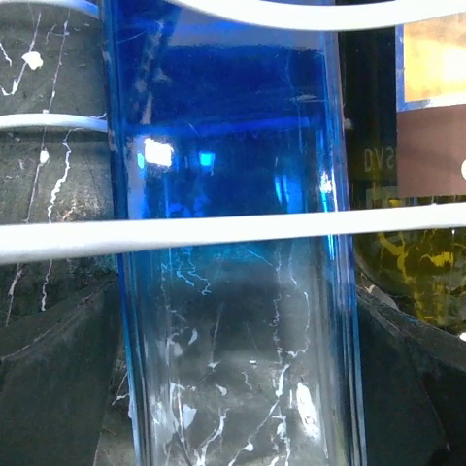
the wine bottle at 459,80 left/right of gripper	right
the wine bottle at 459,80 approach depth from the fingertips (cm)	2.9
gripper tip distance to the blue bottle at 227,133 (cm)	6.4
